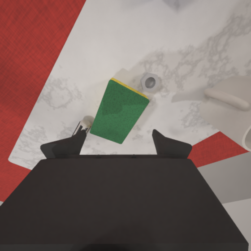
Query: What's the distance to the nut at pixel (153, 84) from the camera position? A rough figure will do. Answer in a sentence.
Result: I'd say 159 mm.
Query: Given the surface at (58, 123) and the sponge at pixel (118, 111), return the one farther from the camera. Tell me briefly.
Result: Probably the surface at (58, 123).
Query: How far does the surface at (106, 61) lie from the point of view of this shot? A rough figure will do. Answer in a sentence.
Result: It's 147 mm away.
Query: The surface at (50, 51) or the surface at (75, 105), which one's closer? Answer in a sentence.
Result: The surface at (50, 51) is closer to the camera.
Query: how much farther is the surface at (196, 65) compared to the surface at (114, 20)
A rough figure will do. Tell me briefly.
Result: Estimated 28 mm.
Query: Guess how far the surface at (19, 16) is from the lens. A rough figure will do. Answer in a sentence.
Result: I'd estimate 122 mm.
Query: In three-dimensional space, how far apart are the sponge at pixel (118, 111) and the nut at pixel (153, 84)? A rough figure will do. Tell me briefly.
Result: About 73 mm.
